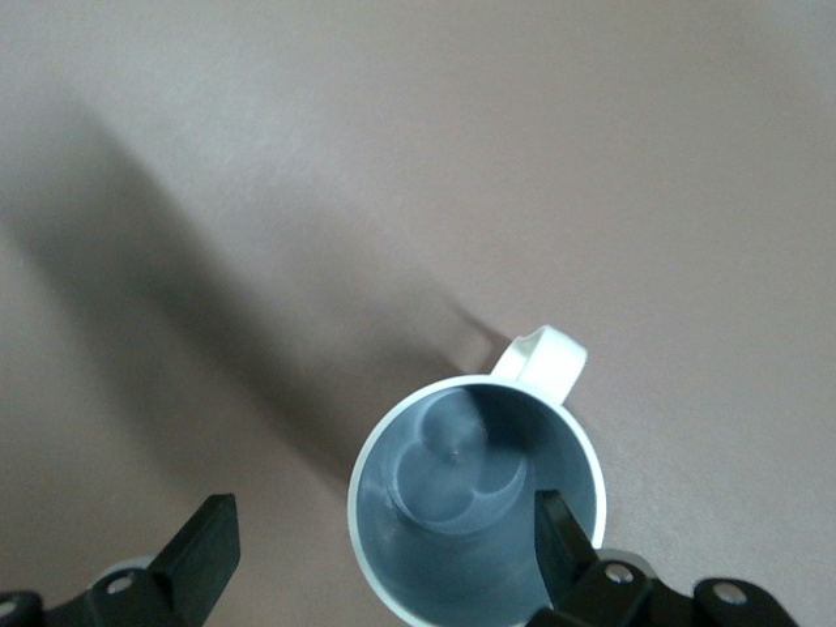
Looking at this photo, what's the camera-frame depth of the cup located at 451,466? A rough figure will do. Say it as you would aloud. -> Twenty-four centimetres.
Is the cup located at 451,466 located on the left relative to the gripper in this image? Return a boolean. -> False
